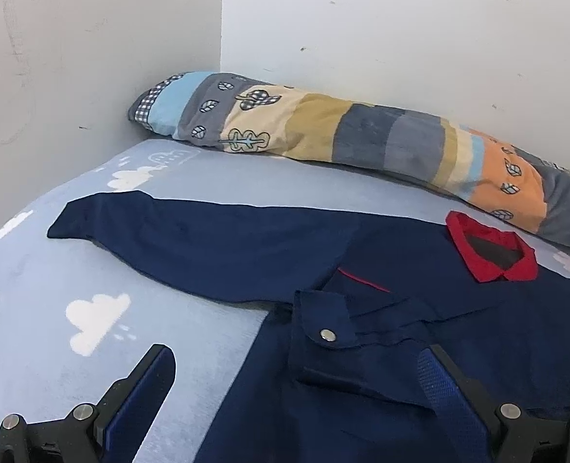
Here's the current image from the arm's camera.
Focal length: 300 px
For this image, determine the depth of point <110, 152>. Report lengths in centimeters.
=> 72.7 cm, roughly.
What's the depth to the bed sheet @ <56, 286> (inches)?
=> Around 12.2 in.
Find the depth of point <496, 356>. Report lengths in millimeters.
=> 237 mm from the camera.
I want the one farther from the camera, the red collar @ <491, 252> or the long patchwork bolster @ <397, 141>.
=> It would be the long patchwork bolster.
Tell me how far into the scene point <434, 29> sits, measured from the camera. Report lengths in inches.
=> It's roughly 29.5 in from the lens.
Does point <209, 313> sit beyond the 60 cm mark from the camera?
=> No
